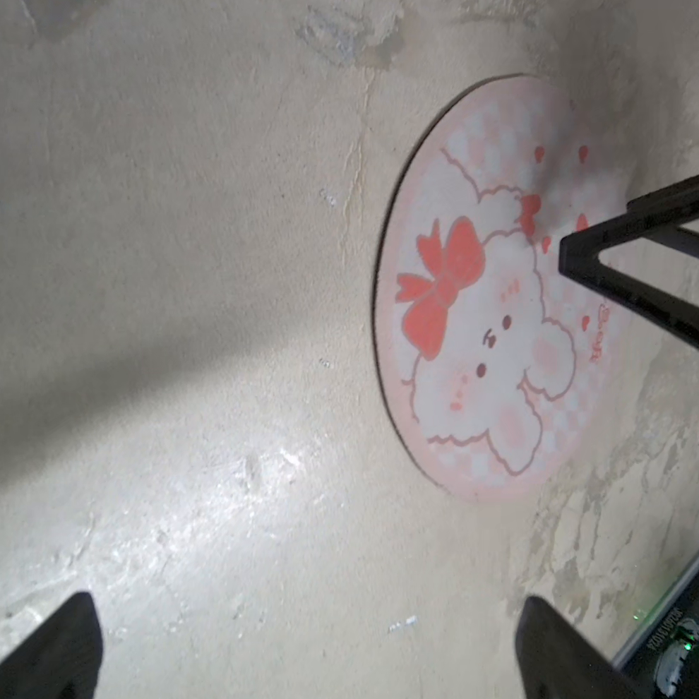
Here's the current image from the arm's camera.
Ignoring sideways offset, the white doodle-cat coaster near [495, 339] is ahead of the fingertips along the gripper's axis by 13 centimetres.
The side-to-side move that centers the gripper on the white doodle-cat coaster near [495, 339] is 7 centimetres to the right.
